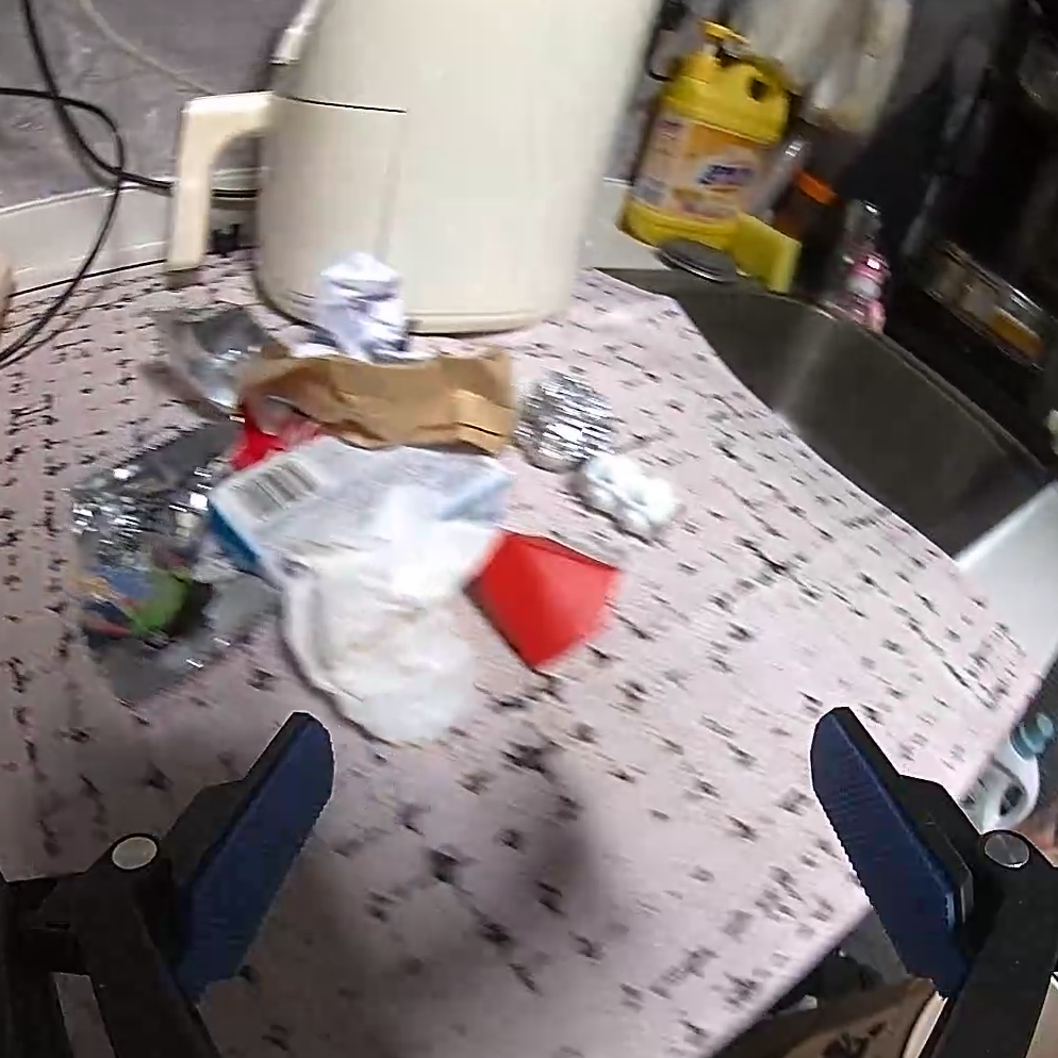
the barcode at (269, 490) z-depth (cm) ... 22
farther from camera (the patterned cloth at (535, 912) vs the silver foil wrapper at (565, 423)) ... silver foil wrapper
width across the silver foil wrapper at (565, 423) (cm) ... 5
